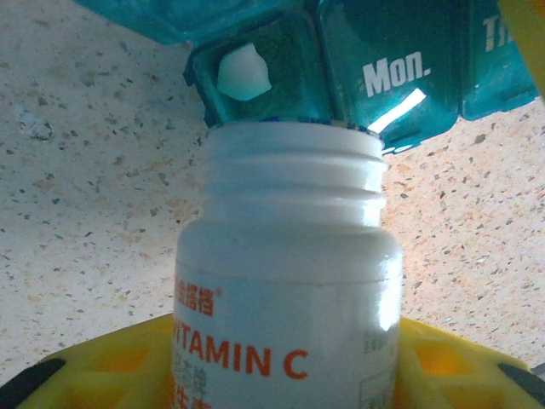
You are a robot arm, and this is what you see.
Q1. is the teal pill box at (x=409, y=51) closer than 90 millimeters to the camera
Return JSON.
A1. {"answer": true}

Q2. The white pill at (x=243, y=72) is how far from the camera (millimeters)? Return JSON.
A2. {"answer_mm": 73}

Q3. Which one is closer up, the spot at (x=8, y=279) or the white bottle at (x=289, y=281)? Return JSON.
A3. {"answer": "white bottle at (x=289, y=281)"}

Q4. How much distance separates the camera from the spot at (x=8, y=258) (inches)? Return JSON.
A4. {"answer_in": 4.5}

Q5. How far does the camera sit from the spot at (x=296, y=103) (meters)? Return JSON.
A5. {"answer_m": 0.076}

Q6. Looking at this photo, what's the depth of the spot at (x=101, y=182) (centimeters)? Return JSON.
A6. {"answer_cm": 10.3}

